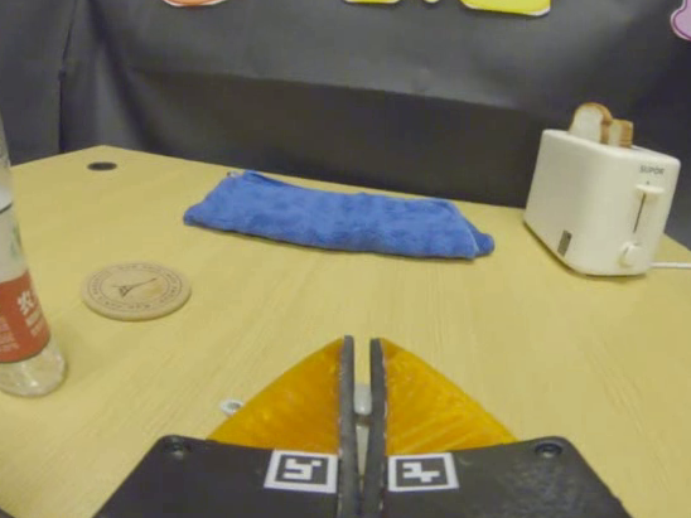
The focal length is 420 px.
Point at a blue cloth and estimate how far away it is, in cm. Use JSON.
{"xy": [339, 217], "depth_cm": 47.8}
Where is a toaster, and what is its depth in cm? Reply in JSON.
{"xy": [599, 198], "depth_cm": 40.2}
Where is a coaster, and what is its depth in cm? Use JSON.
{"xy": [136, 290], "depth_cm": 28.5}
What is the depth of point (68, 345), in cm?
20.3
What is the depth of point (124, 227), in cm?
41.1
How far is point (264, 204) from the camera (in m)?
0.481
